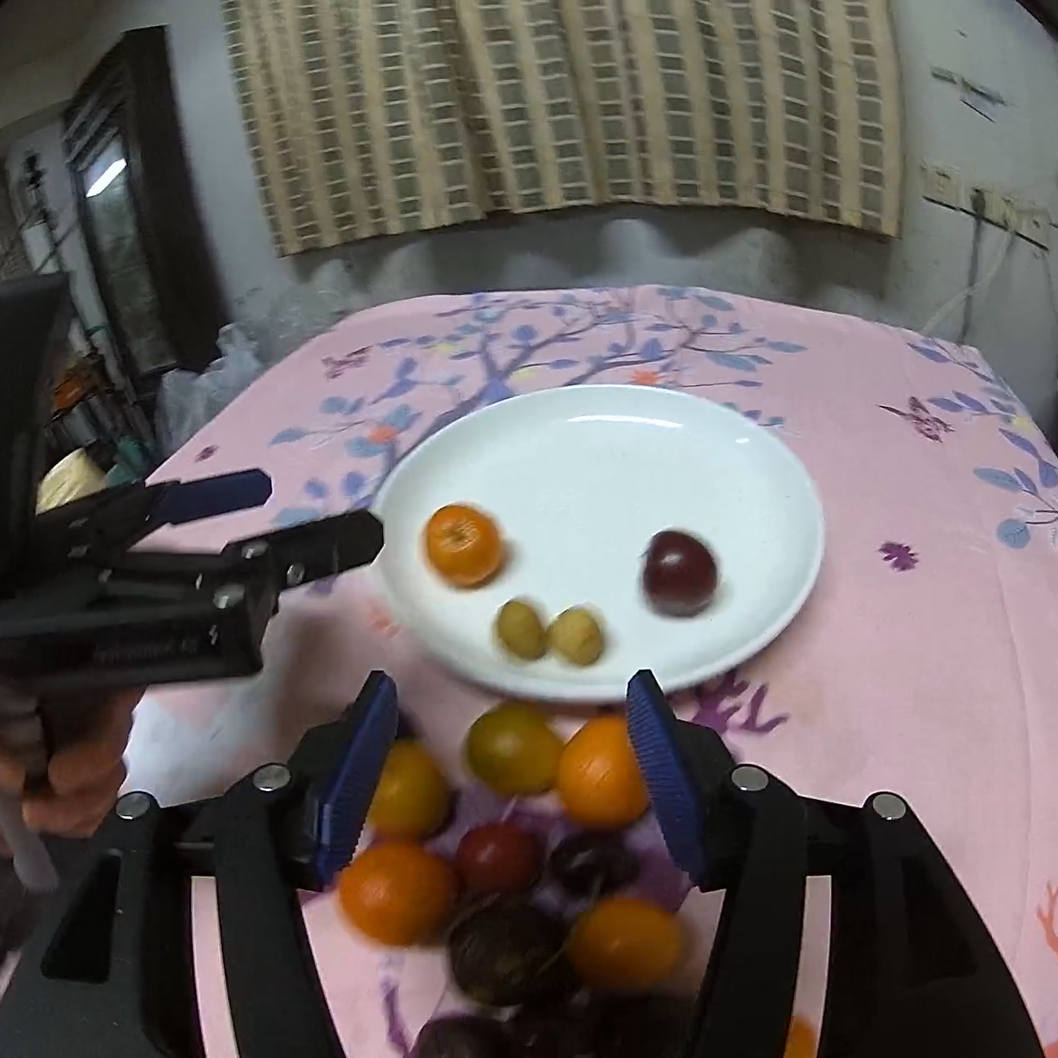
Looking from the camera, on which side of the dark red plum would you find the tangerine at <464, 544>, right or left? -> left
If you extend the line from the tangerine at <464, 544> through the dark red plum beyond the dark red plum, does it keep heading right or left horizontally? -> right
